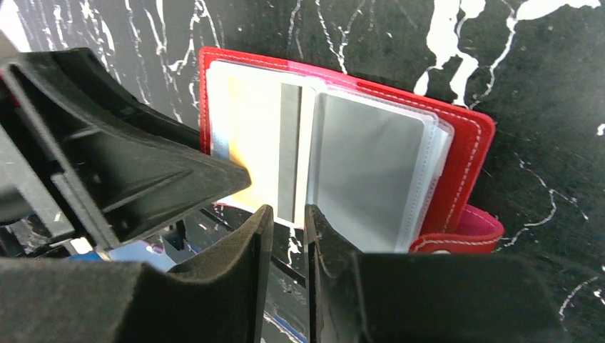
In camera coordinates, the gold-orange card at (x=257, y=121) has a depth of 17 centimeters.
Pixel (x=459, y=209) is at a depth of 13 centimeters.
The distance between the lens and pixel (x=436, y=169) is 12 centimeters.
